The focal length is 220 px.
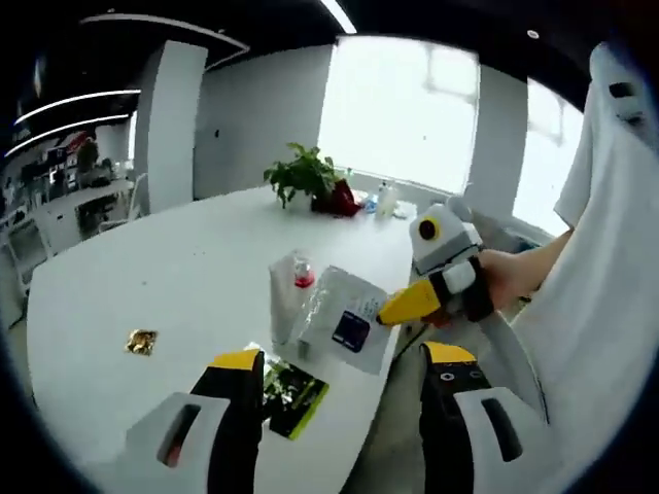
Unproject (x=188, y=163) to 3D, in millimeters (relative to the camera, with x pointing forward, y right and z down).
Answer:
(2342, -1992, -1147)

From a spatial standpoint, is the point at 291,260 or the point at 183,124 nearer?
the point at 291,260

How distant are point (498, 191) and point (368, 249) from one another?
2065mm

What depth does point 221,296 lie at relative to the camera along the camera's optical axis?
17.65 inches

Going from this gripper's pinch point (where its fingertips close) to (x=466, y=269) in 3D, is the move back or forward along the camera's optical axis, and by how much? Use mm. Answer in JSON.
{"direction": "forward", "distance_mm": 40}

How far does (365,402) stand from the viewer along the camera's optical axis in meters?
0.279

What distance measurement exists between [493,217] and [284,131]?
271.3 centimetres

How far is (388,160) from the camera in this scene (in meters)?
2.268

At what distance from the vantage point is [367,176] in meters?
2.384

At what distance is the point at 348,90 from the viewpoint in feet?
6.895

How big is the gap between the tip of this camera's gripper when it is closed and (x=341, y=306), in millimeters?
20

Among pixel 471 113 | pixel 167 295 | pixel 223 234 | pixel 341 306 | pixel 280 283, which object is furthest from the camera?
pixel 471 113

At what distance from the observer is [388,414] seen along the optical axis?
269 millimetres

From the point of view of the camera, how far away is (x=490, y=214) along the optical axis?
6.417 feet

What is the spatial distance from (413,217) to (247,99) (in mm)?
2771

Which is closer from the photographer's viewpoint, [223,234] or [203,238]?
[203,238]

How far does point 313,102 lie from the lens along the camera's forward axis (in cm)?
224.0

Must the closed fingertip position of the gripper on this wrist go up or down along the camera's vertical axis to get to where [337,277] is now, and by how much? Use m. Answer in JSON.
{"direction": "up", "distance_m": 0.029}

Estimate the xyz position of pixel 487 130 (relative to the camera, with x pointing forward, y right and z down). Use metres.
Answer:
(1.679, 1.659, -1.266)

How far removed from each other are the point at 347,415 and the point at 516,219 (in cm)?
262.4

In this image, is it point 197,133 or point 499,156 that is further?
point 197,133

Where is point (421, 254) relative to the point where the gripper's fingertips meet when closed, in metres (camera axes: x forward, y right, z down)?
(0.121, 0.106, -0.041)

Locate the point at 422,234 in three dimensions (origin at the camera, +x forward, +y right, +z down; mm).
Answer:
(239, 102, -15)

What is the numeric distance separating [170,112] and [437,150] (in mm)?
3205

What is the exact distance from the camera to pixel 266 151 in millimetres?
2628

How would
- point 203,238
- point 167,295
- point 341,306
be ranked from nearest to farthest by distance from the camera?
point 341,306 → point 167,295 → point 203,238

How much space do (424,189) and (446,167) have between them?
1.223 feet
